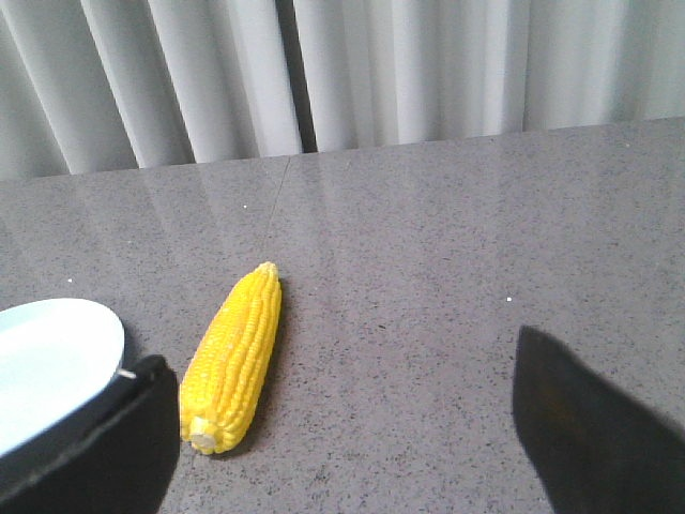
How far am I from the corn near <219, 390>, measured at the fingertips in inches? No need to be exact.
Measured at the fingertips, my distance to the corn near <219, 390> is 9 in.
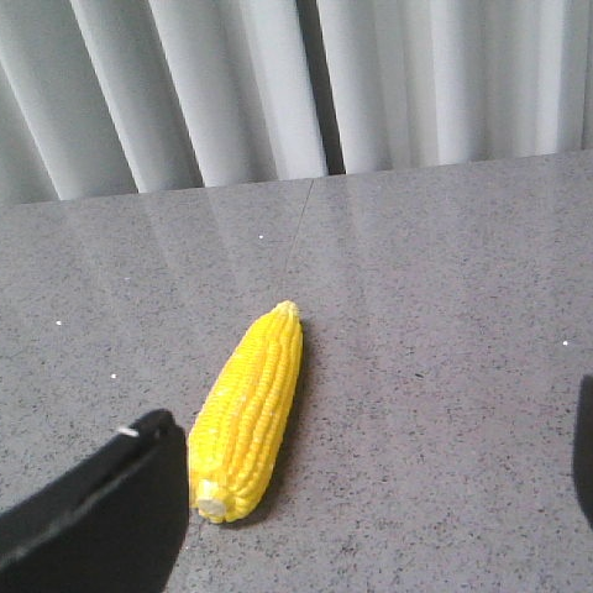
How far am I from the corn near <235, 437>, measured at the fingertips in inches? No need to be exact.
Measured at the fingertips, my distance to the corn near <235, 437> is 9 in.
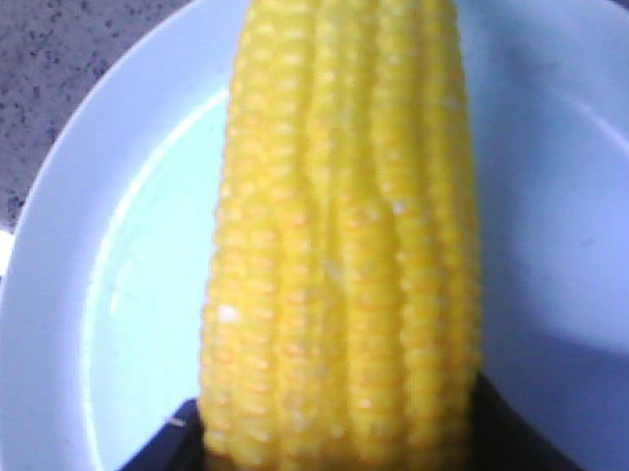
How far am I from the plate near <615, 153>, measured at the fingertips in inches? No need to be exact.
Measured at the fingertips, my distance to the plate near <615, 153> is 3 in.
